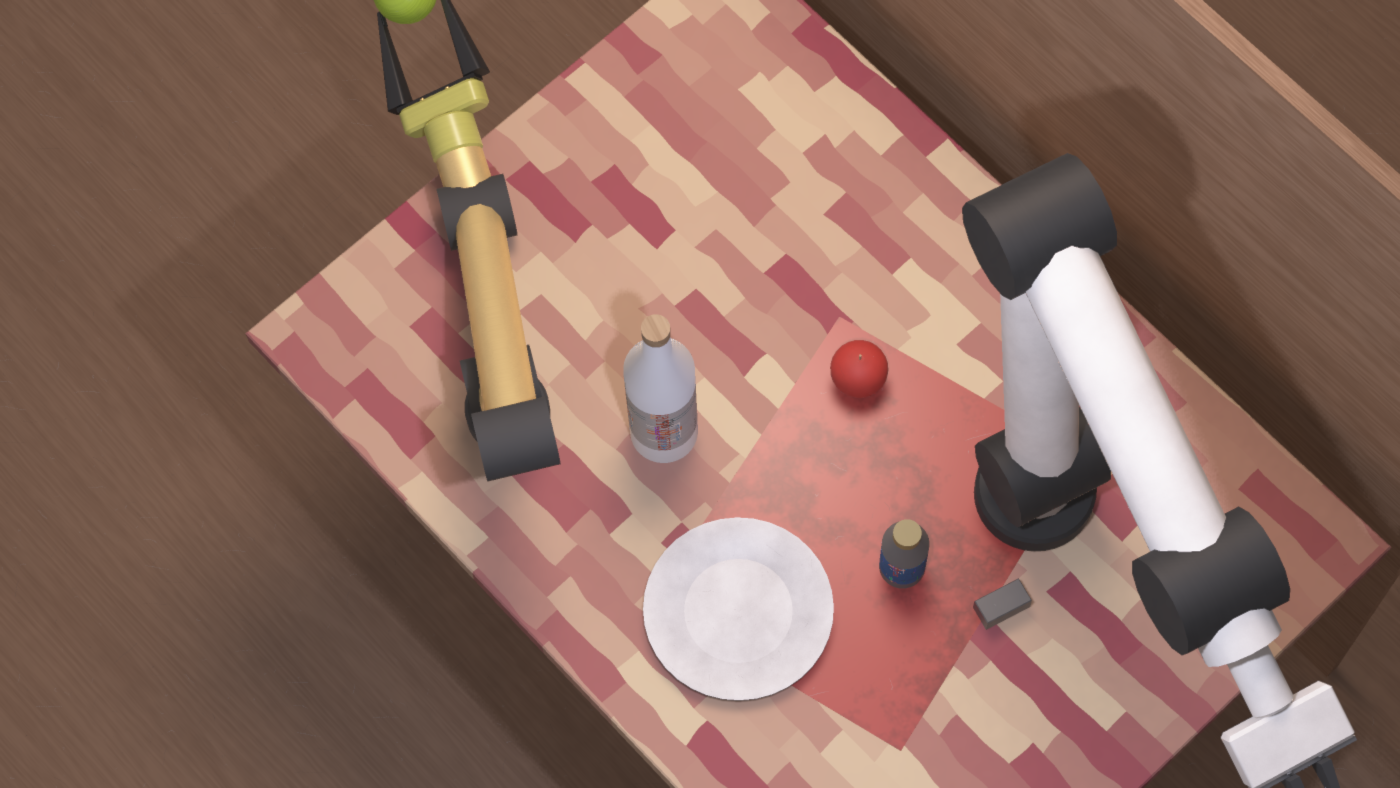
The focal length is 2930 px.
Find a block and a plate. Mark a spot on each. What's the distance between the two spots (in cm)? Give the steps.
Block: at (1002, 604), depth ≈ 317.0 cm
Plate: at (738, 608), depth ≈ 319.7 cm
Offset in the image plane ≈ 28.5 cm
Depth offset = 319.7 - 317.0 = 2.7 cm
Distance = √(offset in the image plane² + depth offset²) = √(28.5² + 2.7²) = 28.6 cm
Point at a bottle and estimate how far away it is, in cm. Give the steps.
Pixel: (661, 394)
Edge pixels: (625, 391), (695, 386)
Apparent size = √((695 - 625)² + (391 - 386)²) = 70 px
Actual size ≈ 7.4 cm
Depth = focal length · actual size / apparent size = 2930 · 7.4 / 70 = 309.7 cm
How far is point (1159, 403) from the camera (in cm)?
272.0
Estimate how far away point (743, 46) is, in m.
3.451
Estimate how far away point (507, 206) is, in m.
3.301
